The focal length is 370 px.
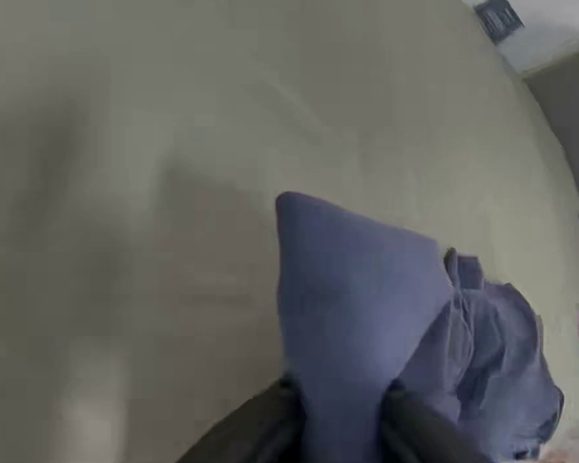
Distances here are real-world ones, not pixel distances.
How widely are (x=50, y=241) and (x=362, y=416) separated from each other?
13.5 cm

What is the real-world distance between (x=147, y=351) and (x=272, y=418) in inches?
3.48

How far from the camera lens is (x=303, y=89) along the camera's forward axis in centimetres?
27.3

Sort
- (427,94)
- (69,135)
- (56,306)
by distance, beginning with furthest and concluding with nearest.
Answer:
(427,94) > (69,135) > (56,306)

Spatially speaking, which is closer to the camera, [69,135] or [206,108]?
[69,135]

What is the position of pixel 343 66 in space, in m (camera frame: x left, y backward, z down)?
(-0.047, -0.323, -0.155)

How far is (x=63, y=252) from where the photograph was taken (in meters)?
0.139

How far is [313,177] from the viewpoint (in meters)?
0.249

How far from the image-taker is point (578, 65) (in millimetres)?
968

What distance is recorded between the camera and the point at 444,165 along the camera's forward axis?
399 mm

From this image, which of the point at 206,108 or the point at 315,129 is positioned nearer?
the point at 206,108

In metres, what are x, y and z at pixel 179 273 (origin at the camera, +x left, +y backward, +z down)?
(0.052, -0.171, 0.020)

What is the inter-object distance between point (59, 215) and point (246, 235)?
0.097 meters

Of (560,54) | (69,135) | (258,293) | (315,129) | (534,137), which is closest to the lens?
(69,135)

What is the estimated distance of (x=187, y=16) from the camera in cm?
21.8

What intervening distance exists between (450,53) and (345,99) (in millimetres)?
439

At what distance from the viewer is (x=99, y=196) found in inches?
6.15

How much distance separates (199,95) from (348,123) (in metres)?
0.137

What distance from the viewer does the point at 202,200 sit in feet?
0.626

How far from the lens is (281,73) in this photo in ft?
0.859

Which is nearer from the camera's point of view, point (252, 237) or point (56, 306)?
point (56, 306)

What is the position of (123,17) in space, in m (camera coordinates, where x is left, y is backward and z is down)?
(0.103, -0.186, -0.124)

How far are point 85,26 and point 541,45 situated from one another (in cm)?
149.0
